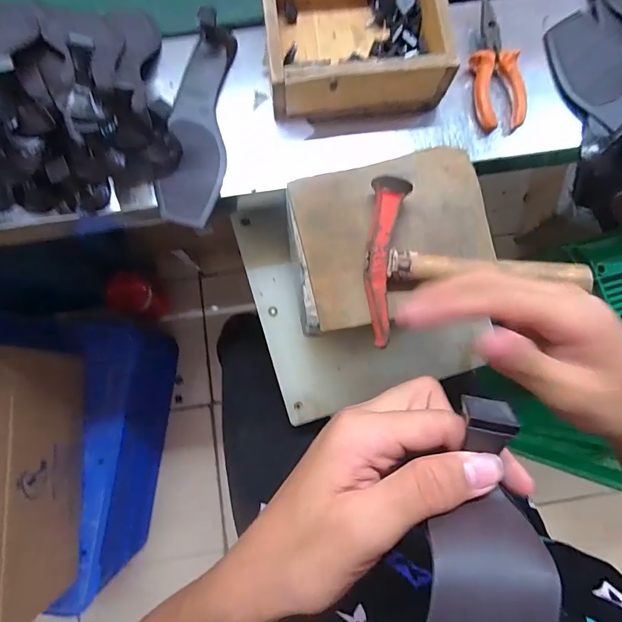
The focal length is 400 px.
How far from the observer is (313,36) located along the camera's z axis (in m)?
0.433

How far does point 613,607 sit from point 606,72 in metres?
0.503

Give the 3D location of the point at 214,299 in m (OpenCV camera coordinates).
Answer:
(-0.295, -0.036, 1.205)

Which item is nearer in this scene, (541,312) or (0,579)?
(541,312)

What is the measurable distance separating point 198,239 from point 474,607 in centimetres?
112.4

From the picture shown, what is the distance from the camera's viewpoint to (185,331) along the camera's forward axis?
116.5 cm

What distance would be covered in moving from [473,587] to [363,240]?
27.8 cm

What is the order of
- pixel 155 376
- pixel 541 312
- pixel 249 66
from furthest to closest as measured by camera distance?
pixel 155 376 → pixel 249 66 → pixel 541 312

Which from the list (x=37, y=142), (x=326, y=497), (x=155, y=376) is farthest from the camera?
(x=155, y=376)

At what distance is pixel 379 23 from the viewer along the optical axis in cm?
43.9

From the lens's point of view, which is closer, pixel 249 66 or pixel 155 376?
pixel 249 66

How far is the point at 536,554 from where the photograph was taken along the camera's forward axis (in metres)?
0.150

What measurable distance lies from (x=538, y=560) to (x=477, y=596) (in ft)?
0.085

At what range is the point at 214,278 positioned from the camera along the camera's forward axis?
119.8 cm

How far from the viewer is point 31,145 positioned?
1.124 ft

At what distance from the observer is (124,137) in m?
0.370

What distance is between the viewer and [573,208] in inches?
39.53

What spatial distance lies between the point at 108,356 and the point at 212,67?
2.105ft

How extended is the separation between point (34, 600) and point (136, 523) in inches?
11.47

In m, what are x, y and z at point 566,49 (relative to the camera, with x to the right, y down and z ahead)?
(0.285, -0.293, 0.452)

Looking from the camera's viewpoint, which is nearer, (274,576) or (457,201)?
(274,576)

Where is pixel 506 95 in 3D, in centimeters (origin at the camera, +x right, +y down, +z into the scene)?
(21.2, -23.5, 43.8)

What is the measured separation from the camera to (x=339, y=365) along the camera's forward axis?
19.91 inches
